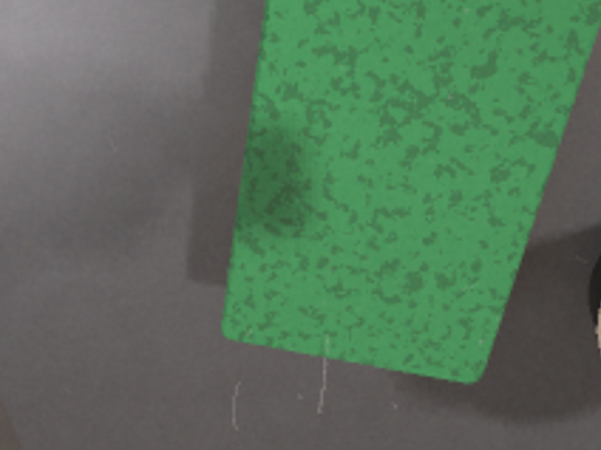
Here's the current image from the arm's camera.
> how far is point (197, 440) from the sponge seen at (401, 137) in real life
15.1cm
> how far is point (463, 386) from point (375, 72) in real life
12.7cm
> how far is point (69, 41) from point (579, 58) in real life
12.9cm
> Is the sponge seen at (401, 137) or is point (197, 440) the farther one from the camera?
point (197, 440)
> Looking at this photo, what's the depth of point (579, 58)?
19.5cm
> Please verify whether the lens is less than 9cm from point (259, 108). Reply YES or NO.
NO
